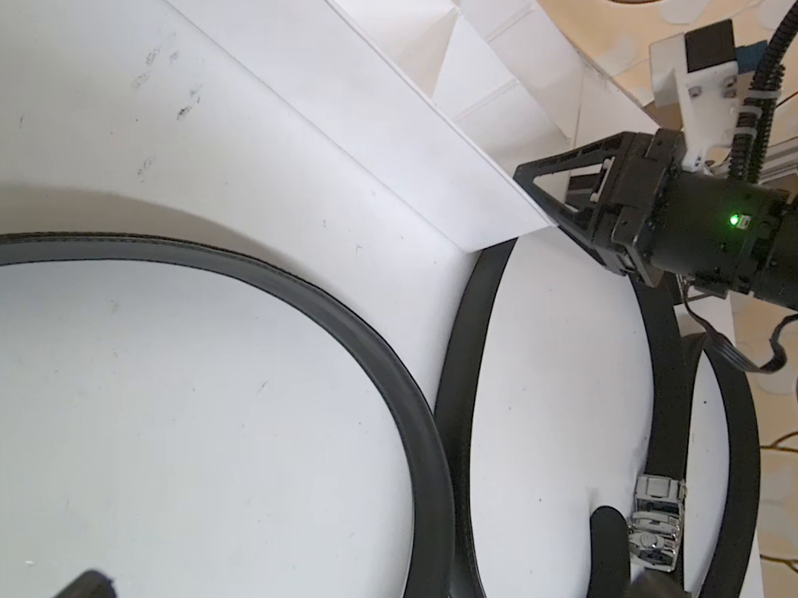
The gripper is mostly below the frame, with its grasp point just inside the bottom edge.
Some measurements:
Gripper aimed at the storage roll at pixel <316, 72>, within 3.4 centimeters? Write 1 for yes and 0 for no.

0

how far ahead along the gripper direction is the storage roll at pixel <316, 72>
Answer in centimetres. Number only.

25.4

The belt at pixel <468, 344>: left or right of the hand?

right

How far does the hand have to reach forward to get level with the belt at pixel <468, 344>? Answer in centimetres. Number only.

25.1

